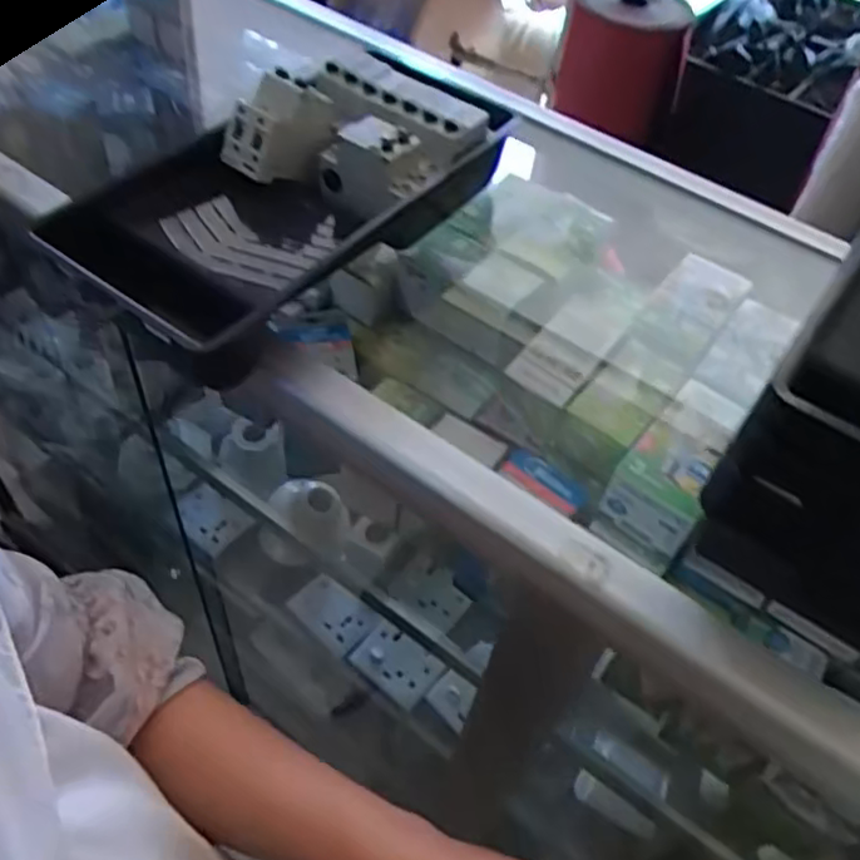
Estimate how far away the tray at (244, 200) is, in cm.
54.5
